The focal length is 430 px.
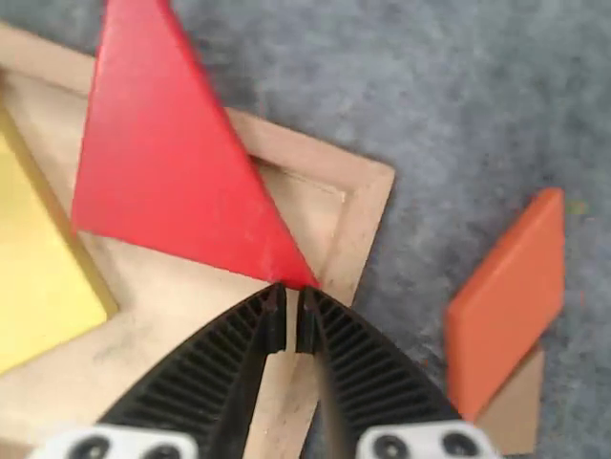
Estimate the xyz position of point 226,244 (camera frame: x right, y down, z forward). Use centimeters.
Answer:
(-2.0, 0.5, 11.7)

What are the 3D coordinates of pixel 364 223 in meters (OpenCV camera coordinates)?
(0.018, 0.000, 0.126)

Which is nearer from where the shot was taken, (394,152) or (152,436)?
(152,436)

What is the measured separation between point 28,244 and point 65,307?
1.9 cm

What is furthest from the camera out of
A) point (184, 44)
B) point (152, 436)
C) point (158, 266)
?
point (158, 266)

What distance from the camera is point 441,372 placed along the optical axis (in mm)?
138

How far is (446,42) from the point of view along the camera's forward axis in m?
0.127

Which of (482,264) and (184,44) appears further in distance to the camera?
(482,264)

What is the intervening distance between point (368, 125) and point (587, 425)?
0.125m

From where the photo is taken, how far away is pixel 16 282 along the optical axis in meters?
0.114

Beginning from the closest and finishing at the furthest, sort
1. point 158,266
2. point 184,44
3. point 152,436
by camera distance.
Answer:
point 152,436, point 184,44, point 158,266

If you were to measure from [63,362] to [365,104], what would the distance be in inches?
4.51

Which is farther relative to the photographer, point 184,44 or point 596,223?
point 596,223

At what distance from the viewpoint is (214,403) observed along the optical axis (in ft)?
0.275

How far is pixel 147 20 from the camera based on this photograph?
0.098 metres

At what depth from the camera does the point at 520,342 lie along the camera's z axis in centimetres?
12.9

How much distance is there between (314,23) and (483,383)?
11.5cm

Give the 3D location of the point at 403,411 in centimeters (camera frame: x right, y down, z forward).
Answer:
(1.9, 3.5, 8.1)

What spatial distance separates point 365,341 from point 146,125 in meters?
0.073

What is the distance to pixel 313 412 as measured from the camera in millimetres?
131

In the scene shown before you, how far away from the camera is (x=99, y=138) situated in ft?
0.347

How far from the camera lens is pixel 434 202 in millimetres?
132

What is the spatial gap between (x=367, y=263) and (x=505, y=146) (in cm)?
5.5
